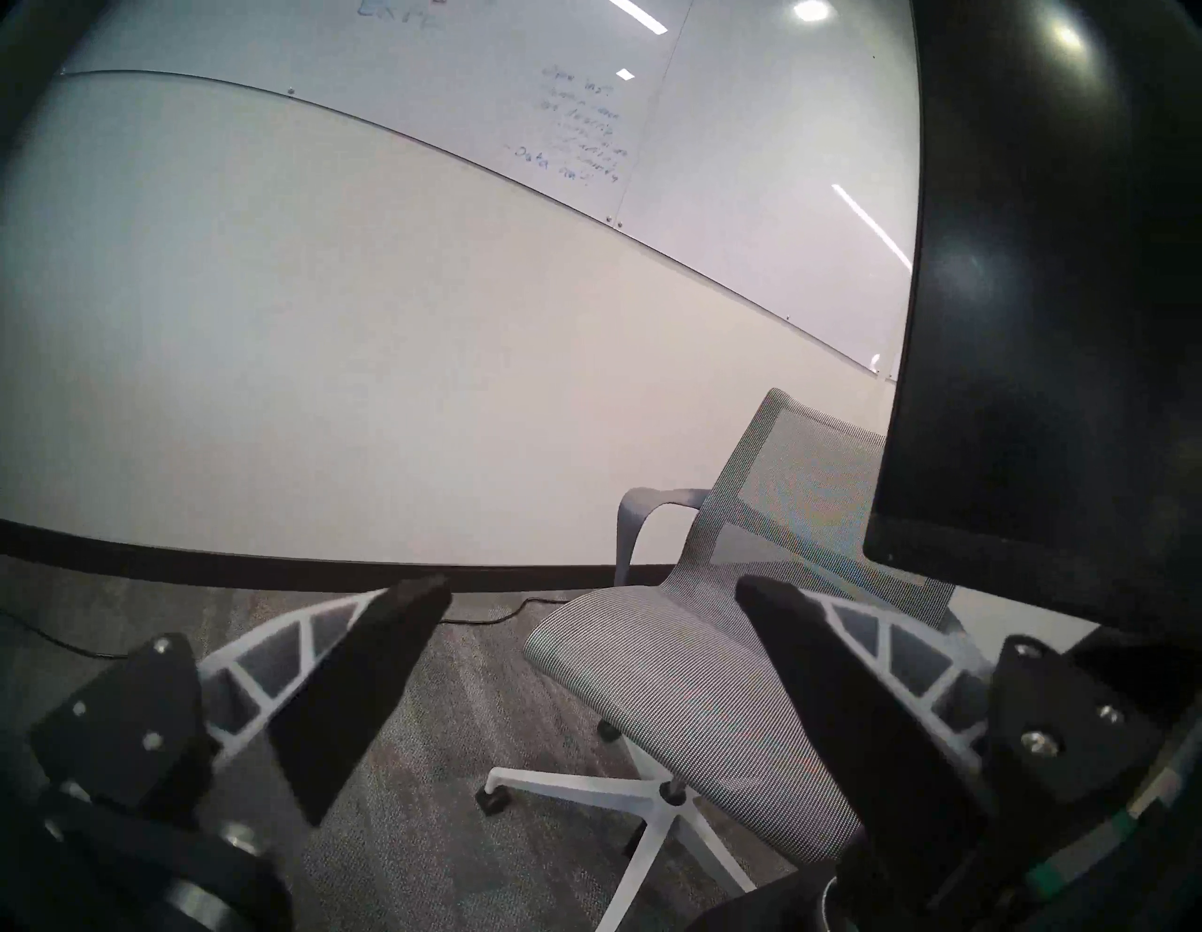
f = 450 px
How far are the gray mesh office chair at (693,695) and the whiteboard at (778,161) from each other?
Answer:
170.4 centimeters
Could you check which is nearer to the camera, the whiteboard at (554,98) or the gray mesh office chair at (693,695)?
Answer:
the gray mesh office chair
